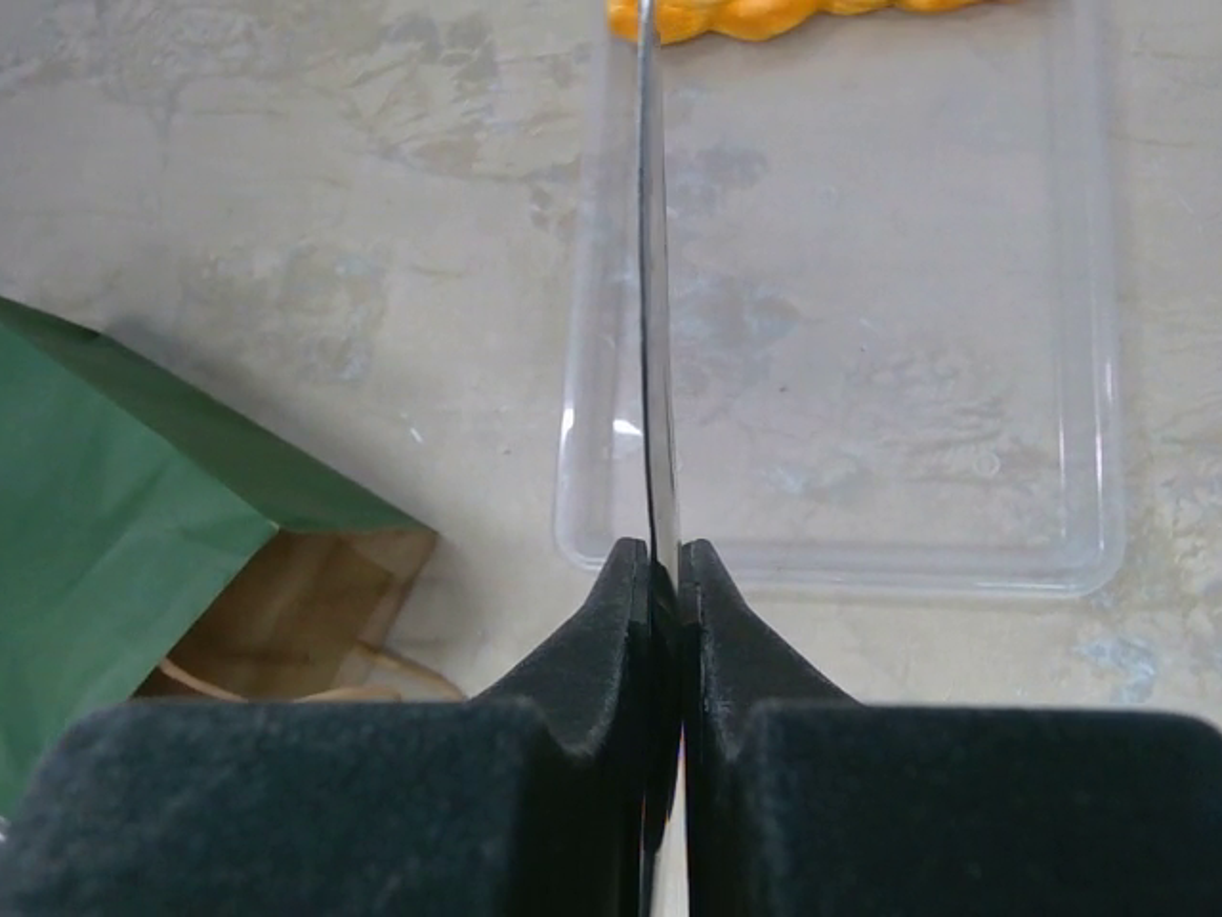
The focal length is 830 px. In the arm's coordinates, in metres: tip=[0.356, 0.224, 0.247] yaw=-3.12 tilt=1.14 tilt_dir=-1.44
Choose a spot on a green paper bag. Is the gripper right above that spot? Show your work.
Green paper bag: pixel (73, 495)
Going straight down, the gripper lands at: (801, 622)
Error right in the image ≈ -0.278 m
Error up in the image ≈ 0.049 m
Image right, in the arm's axes = (cos(yaw), sin(yaw)) = (cos(-3.12), sin(-3.12)) = (-1.000, -0.022)
Image up, in the arm's axes = (-sin(yaw), cos(yaw)) = (0.022, -1.000)
Move = error right · image right + error up · image up = -0.278 · (-1.000, -0.022) + 0.049 · (0.022, -1.000) = (0.279, -0.043) m
Target = tip + move = (0.356, 0.224) + (0.279, -0.043) = (0.635, 0.181) m
Length of the move = √(0.279² + (-0.043)²) = 0.282 m
Lined up (within 0.02 m)? 0.282 ≥ 0.02, so no
